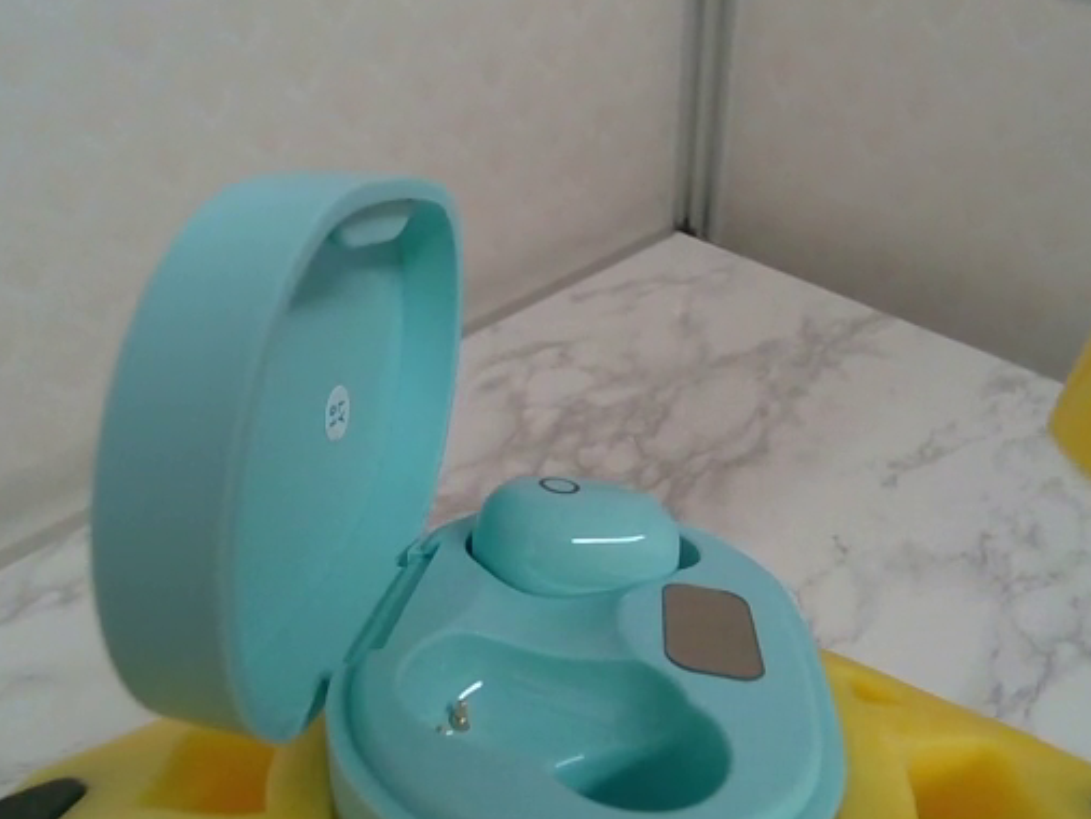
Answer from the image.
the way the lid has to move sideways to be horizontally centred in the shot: right.
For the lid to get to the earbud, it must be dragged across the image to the right.
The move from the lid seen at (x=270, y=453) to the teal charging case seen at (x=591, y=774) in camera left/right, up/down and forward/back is 0.026 m to the right, 0.024 m down and 0.004 m back.
